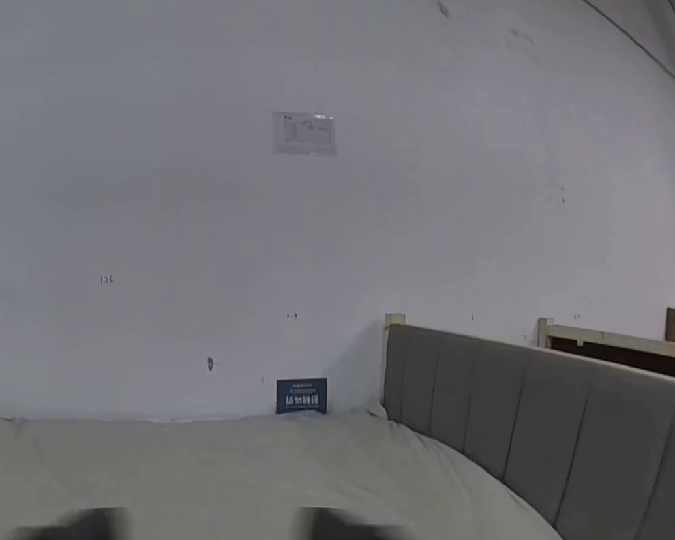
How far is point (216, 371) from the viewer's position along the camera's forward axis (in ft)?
3.873

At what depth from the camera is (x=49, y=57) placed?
104.9 centimetres

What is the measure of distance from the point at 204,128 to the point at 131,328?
722 millimetres

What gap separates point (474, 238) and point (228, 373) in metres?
1.101

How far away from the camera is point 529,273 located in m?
1.670

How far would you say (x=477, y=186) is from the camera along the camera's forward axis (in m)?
1.594

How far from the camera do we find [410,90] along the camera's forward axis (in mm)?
1523

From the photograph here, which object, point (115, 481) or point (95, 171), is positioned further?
point (95, 171)

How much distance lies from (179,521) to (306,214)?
1.027m

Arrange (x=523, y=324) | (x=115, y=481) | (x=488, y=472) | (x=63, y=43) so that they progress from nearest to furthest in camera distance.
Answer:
(x=115, y=481), (x=488, y=472), (x=63, y=43), (x=523, y=324)

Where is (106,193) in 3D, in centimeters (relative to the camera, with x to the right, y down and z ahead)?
(-72.7, -28.0, 110.2)

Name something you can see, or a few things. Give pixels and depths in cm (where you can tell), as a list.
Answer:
- plain white wall (129, 174): 113.3 cm
- paper sheet (305, 133): 135.1 cm
- grey padded headboard (591, 457)

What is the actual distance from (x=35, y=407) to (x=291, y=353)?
2.990 ft

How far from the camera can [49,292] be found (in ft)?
3.304

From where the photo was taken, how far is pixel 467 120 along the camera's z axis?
1.609 m

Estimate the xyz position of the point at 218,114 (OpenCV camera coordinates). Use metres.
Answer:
(-0.375, -0.554, 1.251)

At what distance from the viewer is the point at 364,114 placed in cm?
143.8

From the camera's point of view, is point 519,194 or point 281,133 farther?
point 519,194
